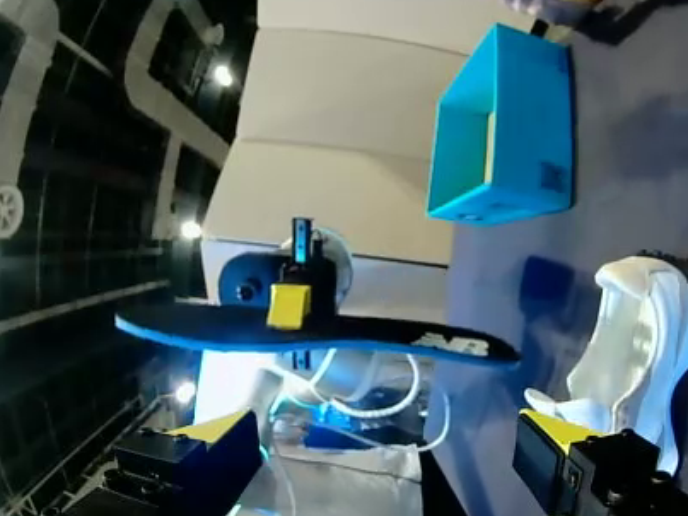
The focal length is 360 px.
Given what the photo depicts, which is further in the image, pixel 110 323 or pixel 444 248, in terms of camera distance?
pixel 110 323

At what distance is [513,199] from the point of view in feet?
1.585

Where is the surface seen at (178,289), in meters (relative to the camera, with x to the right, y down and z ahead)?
(-2.991, 0.514, 5.968)

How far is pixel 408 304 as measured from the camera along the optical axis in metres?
2.084

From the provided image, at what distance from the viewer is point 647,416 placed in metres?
0.187

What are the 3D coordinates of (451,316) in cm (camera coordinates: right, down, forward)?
(29.8, 16.3, 95.7)

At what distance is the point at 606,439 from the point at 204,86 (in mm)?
5987

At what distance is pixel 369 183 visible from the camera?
2.129 metres

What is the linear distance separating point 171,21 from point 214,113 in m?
1.695

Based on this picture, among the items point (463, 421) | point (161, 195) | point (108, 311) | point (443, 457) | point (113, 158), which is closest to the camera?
point (463, 421)

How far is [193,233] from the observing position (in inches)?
225.15

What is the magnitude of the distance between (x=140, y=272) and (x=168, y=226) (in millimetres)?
877

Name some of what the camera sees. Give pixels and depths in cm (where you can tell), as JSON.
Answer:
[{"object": "insole", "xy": [311, 325]}, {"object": "sneaker", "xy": [644, 335], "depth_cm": 24.8}]

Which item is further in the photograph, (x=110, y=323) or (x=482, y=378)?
(x=110, y=323)

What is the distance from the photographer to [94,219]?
381.8cm

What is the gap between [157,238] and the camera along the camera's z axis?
17.388ft

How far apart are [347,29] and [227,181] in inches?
49.32

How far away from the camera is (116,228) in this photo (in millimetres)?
4326
